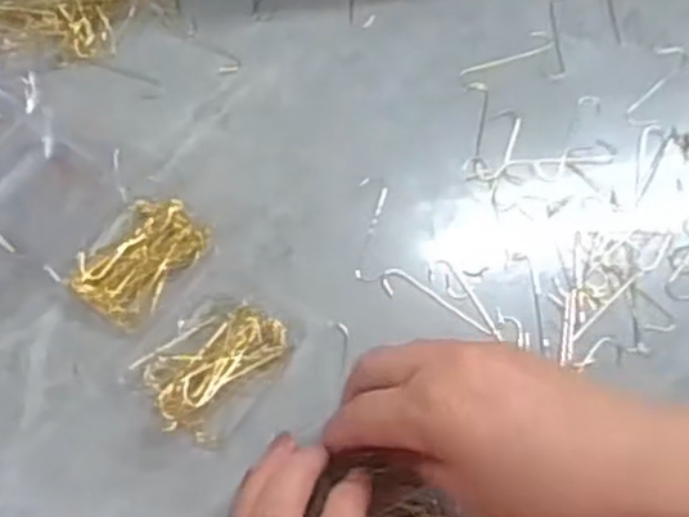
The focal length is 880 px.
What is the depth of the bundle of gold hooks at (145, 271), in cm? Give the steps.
Edge pixels: (90, 307), (188, 210)
True size ≈ 6.9 cm
Apparent size = √((188 - 90)² + (307 - 210)²) = 138 px
Distance = focal length × true size / apparent size = 880 × 6.9 / 138 = 44.0 cm
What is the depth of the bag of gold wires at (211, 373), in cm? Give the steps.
Edge pixels: (159, 416), (286, 326)
True size ≈ 7.3 cm
Apparent size = √((286 - 159)² + (416 - 326)²) = 156 px
Distance = focal length × true size / apparent size = 880 × 7.3 / 156 = 41.2 cm
